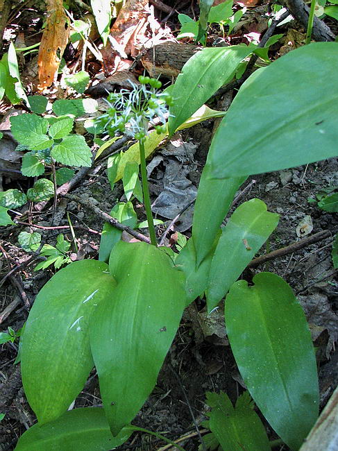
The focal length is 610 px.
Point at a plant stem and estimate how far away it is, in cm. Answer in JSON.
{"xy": [147, 194], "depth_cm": 50.6}
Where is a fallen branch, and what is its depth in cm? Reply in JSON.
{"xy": [290, 248], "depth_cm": 54.4}
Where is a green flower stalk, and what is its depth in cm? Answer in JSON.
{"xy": [138, 123], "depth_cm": 47.4}
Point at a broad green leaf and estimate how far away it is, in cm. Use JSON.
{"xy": [135, 327], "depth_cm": 44.2}
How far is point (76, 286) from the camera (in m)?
0.49
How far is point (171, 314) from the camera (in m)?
0.45
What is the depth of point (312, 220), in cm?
61.7
